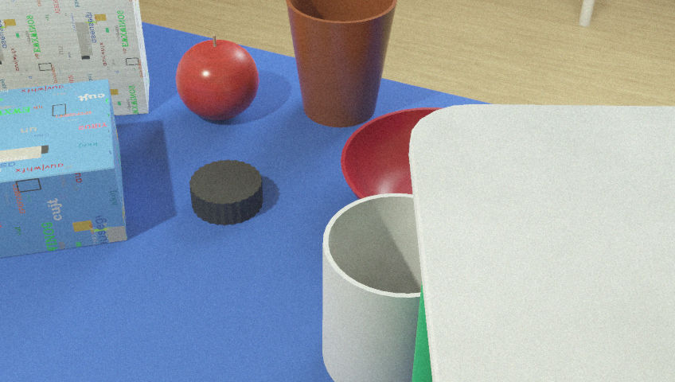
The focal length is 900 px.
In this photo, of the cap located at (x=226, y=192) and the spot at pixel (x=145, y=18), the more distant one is the spot at pixel (x=145, y=18).
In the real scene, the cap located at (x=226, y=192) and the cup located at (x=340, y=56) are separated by 15 centimeters, point to point.
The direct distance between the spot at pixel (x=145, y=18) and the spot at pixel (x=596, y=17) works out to 115 centimeters.
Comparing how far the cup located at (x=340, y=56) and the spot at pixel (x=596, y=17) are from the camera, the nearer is the cup located at (x=340, y=56).
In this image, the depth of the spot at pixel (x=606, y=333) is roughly 28 centimeters.
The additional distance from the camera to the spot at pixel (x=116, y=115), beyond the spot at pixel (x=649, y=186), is 45 centimeters.
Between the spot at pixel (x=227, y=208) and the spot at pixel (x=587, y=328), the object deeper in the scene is the spot at pixel (x=227, y=208).
